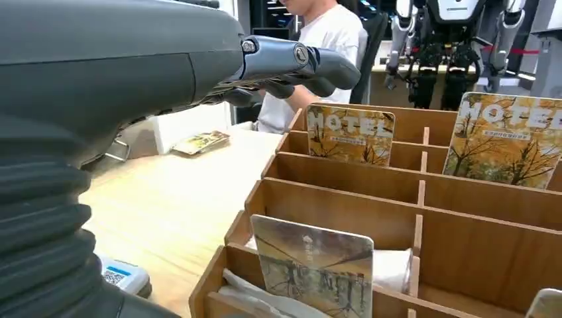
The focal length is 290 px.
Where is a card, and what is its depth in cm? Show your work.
Position in the image: (350, 132)
Endpoints: (308, 129), (392, 140)
Apparent span = √((392 − 308)² + (140 − 129)²) = 85 px
True span ≈ 5.2 cm
Distance = focal length × true span ÷ apparent span = 290 × 5.2 ÷ 85 = 17.7 cm
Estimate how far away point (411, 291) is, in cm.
12.8
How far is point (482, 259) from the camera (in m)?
0.149
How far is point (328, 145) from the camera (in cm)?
19.1
